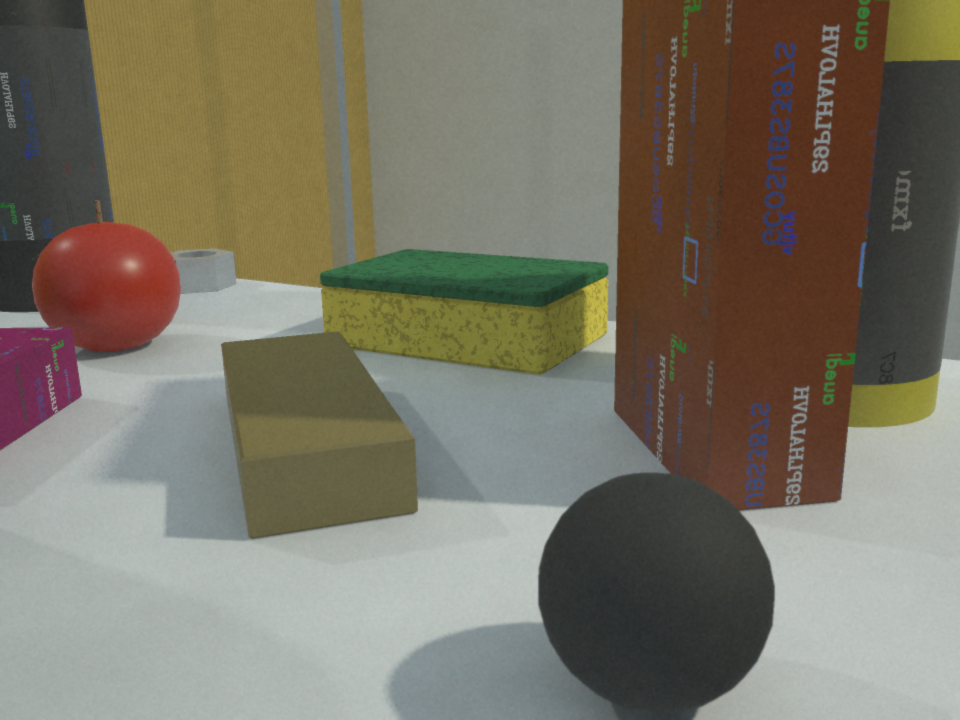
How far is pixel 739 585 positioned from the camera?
0.149 meters

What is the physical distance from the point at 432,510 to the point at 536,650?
0.233ft

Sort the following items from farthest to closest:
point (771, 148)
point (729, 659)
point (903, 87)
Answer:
point (903, 87) > point (771, 148) > point (729, 659)

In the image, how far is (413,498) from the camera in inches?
9.66

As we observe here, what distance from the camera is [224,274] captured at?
552 millimetres

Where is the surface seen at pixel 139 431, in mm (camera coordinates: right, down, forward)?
(-119, 25, 315)

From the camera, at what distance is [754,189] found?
22.0 centimetres

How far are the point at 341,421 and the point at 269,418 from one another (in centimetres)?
2.1

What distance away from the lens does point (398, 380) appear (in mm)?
365

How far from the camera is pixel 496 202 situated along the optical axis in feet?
13.893

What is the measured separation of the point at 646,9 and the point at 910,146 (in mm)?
93

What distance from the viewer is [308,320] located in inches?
18.46

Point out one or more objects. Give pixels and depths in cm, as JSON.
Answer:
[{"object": "sponge", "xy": [468, 307], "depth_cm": 37.4}, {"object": "nut", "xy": [205, 270], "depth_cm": 54.1}]

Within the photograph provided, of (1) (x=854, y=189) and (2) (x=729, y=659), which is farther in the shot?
(1) (x=854, y=189)

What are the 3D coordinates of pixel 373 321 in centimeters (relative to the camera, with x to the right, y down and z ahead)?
(-4.7, -1.7, 40.0)

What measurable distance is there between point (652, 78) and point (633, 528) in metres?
0.158

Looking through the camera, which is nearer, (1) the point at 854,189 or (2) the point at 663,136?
(1) the point at 854,189

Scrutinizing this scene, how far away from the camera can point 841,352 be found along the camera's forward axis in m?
0.236
